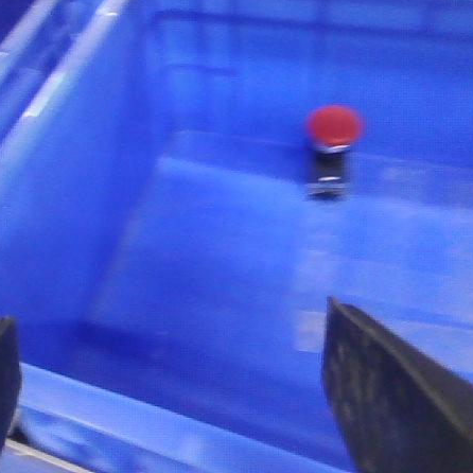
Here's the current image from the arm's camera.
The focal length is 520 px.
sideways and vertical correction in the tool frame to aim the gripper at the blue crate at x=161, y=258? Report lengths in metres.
You'd move 0.004 m left and 0.121 m down.
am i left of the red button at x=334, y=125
Yes.
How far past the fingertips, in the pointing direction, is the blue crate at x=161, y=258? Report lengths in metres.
Something like 0.291 m.
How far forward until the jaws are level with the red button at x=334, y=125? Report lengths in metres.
0.287 m forward.
